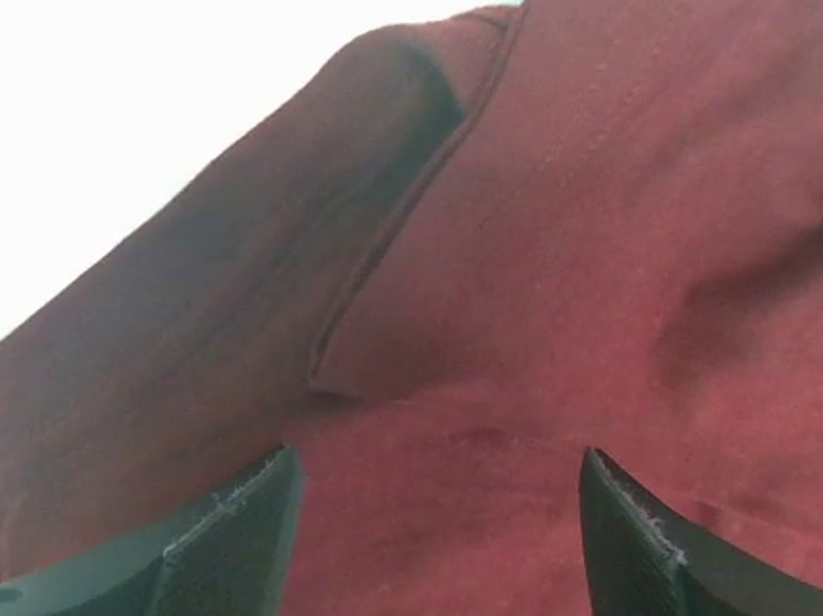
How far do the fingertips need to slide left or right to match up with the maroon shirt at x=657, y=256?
Right: 5.0cm.
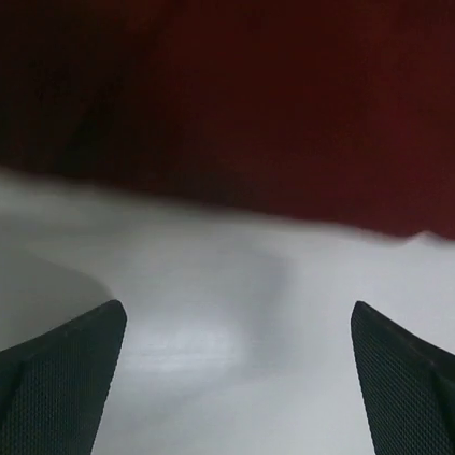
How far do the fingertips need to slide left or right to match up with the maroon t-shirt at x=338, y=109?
Right: 4.1cm.
